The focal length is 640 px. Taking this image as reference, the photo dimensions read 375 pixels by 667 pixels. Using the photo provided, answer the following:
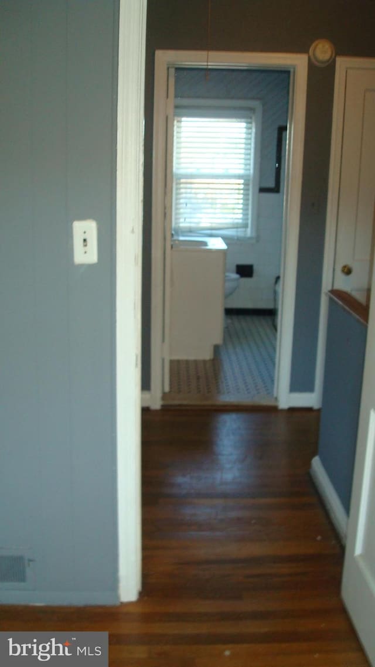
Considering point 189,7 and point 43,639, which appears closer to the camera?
point 43,639

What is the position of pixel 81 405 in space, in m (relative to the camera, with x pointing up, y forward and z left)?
(-0.23, 2.01, 0.33)

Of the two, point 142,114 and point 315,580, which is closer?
point 142,114

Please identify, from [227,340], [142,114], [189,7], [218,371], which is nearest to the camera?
[142,114]

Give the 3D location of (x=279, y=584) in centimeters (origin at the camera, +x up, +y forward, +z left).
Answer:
(-90, 230, -33)

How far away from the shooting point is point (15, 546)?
6.89 feet

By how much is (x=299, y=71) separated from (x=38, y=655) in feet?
10.1

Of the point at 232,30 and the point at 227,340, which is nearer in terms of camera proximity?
the point at 232,30

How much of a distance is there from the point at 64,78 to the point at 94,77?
83mm

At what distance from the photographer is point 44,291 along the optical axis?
75.6 inches

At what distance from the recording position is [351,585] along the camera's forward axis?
6.95 feet

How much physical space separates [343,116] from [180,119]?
2.63 m

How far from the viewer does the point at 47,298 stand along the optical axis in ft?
6.31

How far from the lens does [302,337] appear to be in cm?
389

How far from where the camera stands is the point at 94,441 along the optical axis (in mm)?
2035

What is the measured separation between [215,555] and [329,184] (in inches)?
87.2

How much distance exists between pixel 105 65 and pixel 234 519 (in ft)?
6.04

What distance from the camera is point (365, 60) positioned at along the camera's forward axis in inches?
138

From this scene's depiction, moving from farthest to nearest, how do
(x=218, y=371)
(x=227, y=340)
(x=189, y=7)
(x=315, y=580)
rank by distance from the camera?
(x=227, y=340) → (x=218, y=371) → (x=189, y=7) → (x=315, y=580)

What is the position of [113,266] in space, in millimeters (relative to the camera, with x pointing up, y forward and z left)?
(200, 1908, 221)

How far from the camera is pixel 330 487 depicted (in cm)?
283

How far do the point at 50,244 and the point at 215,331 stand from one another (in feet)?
9.77

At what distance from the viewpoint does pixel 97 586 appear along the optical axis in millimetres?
2148
